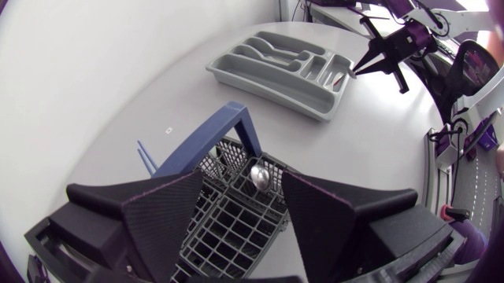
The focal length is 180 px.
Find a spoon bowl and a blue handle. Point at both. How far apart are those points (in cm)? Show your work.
Spoon bowl: at (260, 177), depth ≈ 17.3 cm
Blue handle: at (231, 112), depth ≈ 13.7 cm
Offset in the image plane ≈ 6.6 cm
Depth offset = 17.3 − 13.7 = 3.6 cm
Total distance = √(offset in the image plane² + depth offset²) = √(6.6² + 3.6²) = 7.5 cm
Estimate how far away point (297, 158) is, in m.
0.329
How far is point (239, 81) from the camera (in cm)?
42.5
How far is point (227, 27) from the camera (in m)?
0.830
